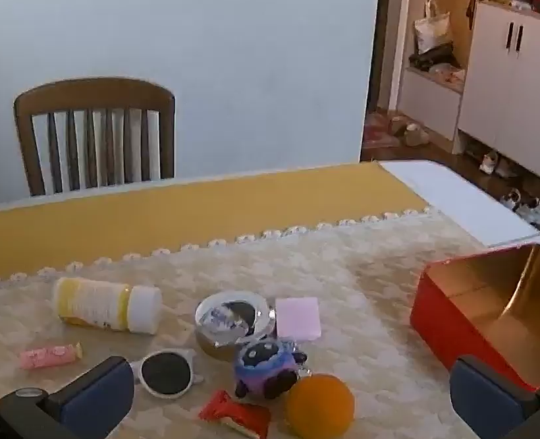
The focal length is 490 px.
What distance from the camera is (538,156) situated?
224.5 cm

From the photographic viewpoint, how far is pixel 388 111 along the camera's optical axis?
3.309m

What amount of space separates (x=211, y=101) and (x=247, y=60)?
155 millimetres

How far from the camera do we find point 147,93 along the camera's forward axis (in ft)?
3.777

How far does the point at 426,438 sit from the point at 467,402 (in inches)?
11.09

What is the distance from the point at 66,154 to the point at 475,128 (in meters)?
2.250

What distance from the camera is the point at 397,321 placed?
485 mm

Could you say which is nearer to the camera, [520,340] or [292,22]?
[520,340]

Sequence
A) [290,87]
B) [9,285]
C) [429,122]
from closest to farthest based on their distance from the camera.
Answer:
[9,285], [290,87], [429,122]

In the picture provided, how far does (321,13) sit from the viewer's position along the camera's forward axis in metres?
1.373

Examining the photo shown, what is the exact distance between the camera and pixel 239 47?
52.79 inches

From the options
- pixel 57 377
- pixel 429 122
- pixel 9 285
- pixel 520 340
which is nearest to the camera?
pixel 57 377

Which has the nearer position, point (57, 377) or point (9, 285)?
point (57, 377)

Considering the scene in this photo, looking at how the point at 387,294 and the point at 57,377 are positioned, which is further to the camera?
the point at 387,294

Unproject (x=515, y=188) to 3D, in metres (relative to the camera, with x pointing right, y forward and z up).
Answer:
(1.318, 2.428, 0.177)

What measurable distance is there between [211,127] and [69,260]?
0.934 m

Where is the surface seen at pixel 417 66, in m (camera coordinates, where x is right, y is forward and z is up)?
(0.975, 3.101, 1.032)

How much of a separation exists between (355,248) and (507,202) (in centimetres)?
193.3

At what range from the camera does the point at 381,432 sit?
366mm

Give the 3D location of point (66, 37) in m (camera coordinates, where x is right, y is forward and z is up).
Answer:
(-0.530, 1.143, 0.475)

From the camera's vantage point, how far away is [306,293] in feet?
1.715

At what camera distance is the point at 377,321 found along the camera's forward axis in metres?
0.487

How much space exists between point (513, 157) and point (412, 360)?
7.684 feet
